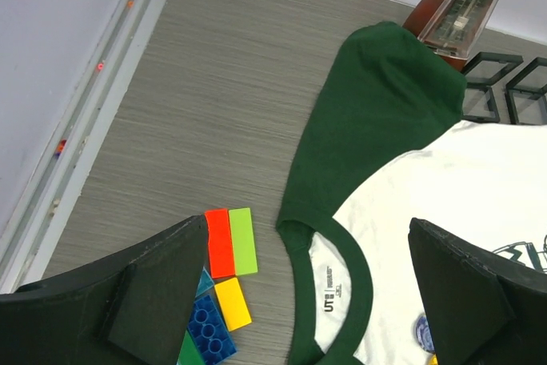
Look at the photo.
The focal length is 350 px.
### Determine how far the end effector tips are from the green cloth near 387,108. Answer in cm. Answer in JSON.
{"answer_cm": 38.4}

